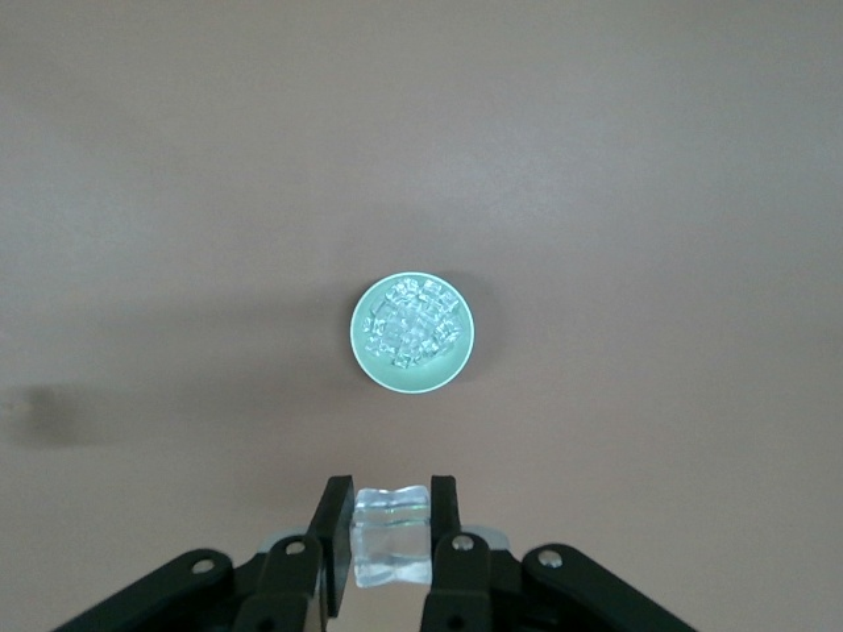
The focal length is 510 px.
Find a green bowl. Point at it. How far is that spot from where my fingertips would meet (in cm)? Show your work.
Where the fingertips would meet: pixel (390, 503), depth ≈ 16.4 cm
Green bowl: pixel (426, 378), depth ≈ 57.8 cm
Forward = object depth − fingertip depth = 57.8 − 16.4 = 41.4 cm
Right of the fingertips ≈ 1.3 cm
Down from the fingertips ≈ 0.9 cm
Distance = √(forward² + right² + down²) = √(41.4² + 1.3² + 0.9²) = 41.4 cm
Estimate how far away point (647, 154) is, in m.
0.570
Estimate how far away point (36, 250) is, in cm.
59.2
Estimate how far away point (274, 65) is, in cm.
55.5
